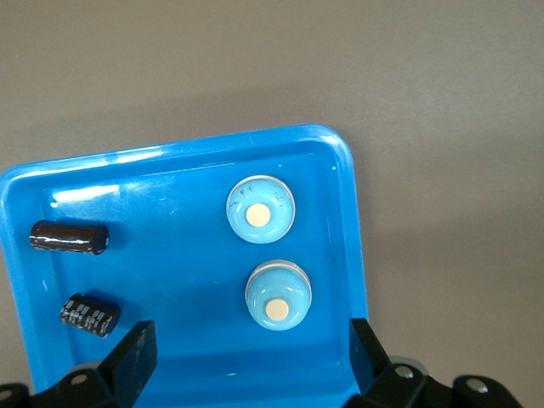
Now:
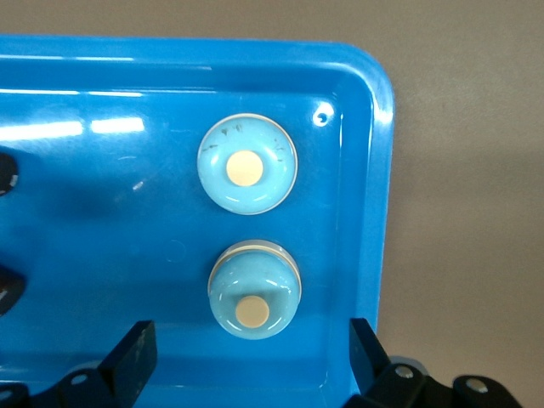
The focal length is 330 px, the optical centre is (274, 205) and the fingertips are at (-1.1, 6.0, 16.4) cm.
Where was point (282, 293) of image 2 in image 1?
[297, 295]
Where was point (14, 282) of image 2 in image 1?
[114, 310]
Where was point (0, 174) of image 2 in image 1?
[100, 239]
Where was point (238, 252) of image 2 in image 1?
[263, 270]
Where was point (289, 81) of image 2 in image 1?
[280, 150]
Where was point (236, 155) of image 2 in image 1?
[251, 207]
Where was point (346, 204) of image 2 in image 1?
[333, 226]
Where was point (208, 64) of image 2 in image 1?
[225, 148]
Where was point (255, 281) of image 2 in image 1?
[276, 288]
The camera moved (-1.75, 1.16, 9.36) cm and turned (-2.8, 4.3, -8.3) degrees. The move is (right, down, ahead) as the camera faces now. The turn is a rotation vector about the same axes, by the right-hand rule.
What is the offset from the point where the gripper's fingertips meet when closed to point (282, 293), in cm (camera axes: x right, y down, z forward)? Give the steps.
Match in image 1: (297, 295)
Lens distortion: small
With the camera's turn undone = (297, 295) rotated by (2.8, -4.3, 8.3) degrees = (260, 278)
Shift in x = 260 - 282 = -22 px
Pixels from centre = 260 - 274 = -14 px
Depth = (focal length * move right - pixels from centre * move ahead) / shift = (330 * (-1.75) - (-14) * 9.36) / (-22) = (-577.5 - (-131.04)) / (-22) = -446.46 / (-22) = 20.3 cm
Right of the camera = (x - centre x) * depth / focal length = (282 - 274) * 20.3 / 330 = 0.5 cm
Down from the camera = (y - centre y) * depth / focal length = (293 - 205) * 20.3 / 330 = 5.4 cm
Offset = (right, down, depth) - fingertips = (0.5, 5.4, 20.3) - (-1.1, 6.0, 16.4) = (1.6, -0.6, 3.9) cm
Between the fingers? no
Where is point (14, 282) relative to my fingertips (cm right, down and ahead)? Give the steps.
Match in image 1: (114, 310)
Lens distortion: small
With the camera's turn undone = (114, 310) rotated by (2.8, -4.3, 8.3) degrees = (72, 270)
Shift in x = 72 - 14 = 58 px
Pixels from centre = 72 - 274 = -202 px
Depth = (focal length * move right - pixels from centre * move ahead) / shift = (330 * (-1.75) - (-202) * 9.36) / 58 = (-577.5 - (-1890.72)) / 58 = 1313.22 / 58 = 22.6 cm
Right of the camera: about -18.0 cm
Down from the camera: about 5.4 cm
Offset = (right, down, depth) - fingertips = (-18.0, 5.4, 22.6) - (-1.1, 6.0, 16.4) = (-16.9, -0.6, 6.2) cm
Between the fingers? no
